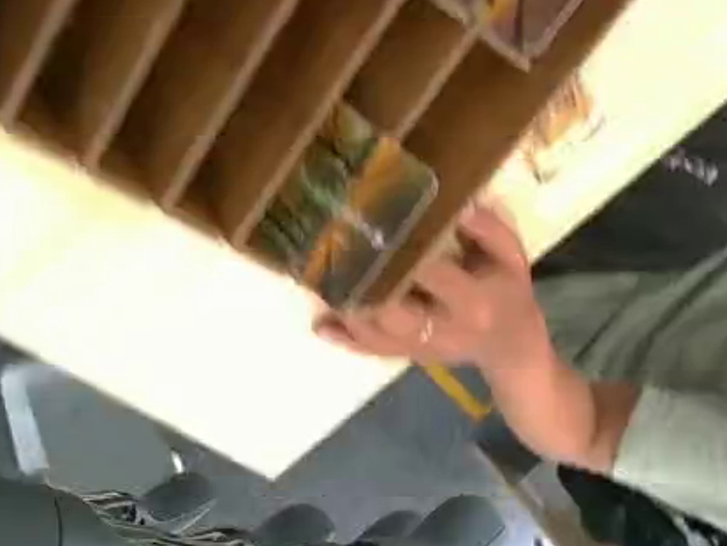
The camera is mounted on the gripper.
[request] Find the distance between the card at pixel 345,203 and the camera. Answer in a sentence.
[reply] The depth of the card at pixel 345,203 is 24.9 centimeters.
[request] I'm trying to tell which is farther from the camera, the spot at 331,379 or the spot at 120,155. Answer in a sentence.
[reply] When the spot at 331,379 and the spot at 120,155 are compared by camera distance, the farther is the spot at 331,379.
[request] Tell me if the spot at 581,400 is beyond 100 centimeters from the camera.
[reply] No.
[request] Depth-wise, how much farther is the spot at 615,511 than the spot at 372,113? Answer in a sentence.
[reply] Along the viewing axis, the spot at 615,511 lies beyond the spot at 372,113 by 165.2 centimeters.
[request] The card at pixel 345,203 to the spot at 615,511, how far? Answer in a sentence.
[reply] The distance from the card at pixel 345,203 to the spot at 615,511 is 187.6 centimeters.
